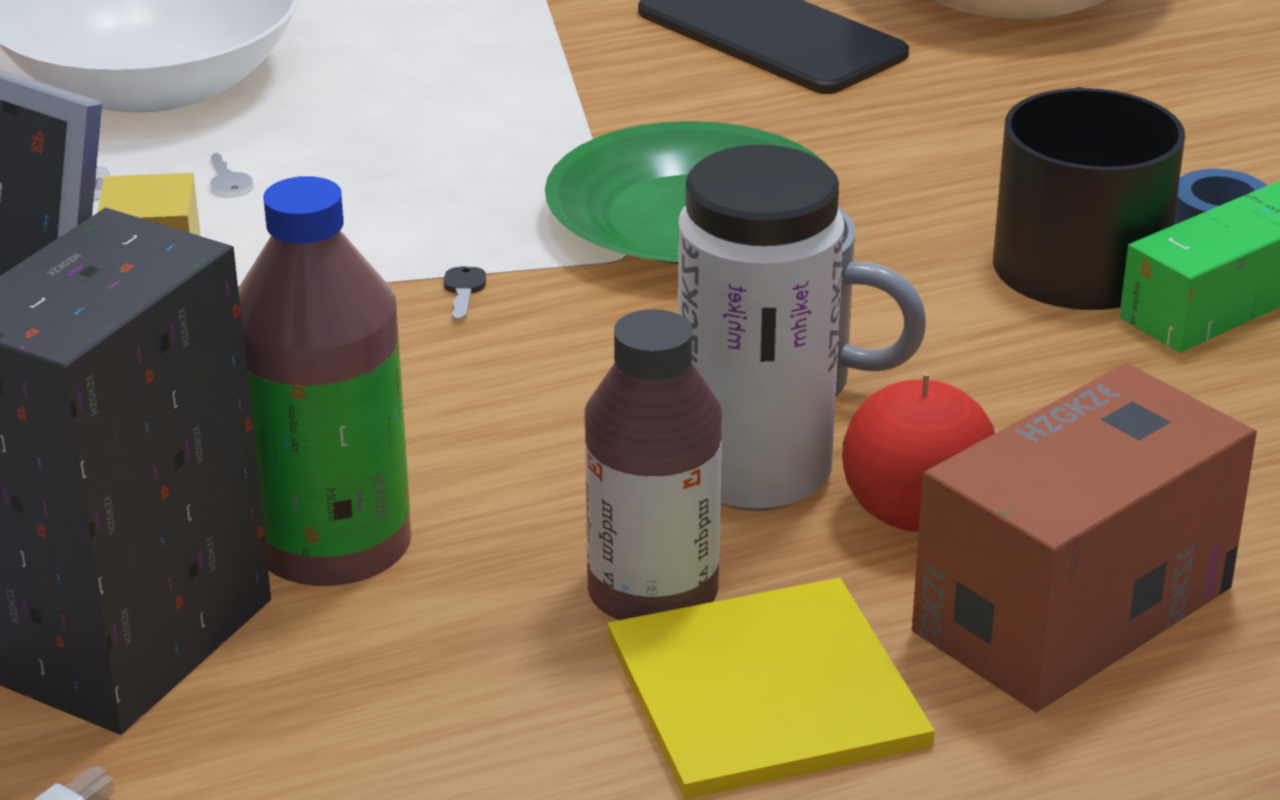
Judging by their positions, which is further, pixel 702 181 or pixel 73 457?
pixel 702 181

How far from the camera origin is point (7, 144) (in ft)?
3.071

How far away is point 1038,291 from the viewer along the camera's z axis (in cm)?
119.3

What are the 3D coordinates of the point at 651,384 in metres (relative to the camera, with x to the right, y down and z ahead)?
(0.004, -0.006, 0.940)

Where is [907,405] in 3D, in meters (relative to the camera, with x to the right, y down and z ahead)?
(0.109, 0.002, 1.015)

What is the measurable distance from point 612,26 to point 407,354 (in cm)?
37.0

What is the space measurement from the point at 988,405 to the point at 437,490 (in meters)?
0.252

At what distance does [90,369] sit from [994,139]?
2.054 feet

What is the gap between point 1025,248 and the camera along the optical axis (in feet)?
3.897

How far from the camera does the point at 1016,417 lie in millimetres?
1113

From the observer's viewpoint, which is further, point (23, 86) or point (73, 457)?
point (23, 86)

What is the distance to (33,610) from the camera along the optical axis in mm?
922

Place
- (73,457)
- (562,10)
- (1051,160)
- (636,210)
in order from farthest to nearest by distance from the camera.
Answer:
1. (562,10)
2. (636,210)
3. (1051,160)
4. (73,457)

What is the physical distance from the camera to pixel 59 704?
3.097 feet

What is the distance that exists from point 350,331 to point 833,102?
494 mm

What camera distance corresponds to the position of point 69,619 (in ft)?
2.997

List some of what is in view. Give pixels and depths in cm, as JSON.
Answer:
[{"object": "key", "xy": [229, 180], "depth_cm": 129.1}, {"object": "jar", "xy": [765, 315], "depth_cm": 99.3}]

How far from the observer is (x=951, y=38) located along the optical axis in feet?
4.733
